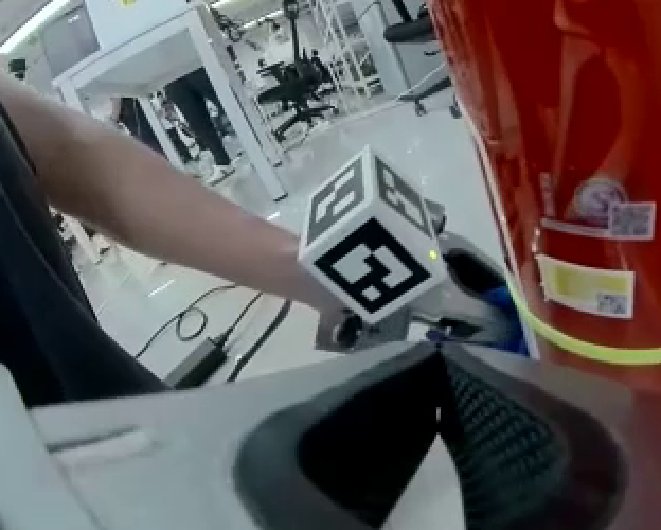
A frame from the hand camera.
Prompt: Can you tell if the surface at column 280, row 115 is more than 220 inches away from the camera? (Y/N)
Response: N

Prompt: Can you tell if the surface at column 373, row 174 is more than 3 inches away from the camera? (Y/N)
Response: Y

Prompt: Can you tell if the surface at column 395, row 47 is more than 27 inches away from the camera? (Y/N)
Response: Y

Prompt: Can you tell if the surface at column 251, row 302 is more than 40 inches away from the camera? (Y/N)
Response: N

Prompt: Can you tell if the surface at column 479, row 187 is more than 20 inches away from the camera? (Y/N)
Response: Y

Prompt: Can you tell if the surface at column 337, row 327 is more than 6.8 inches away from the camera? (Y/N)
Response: Y

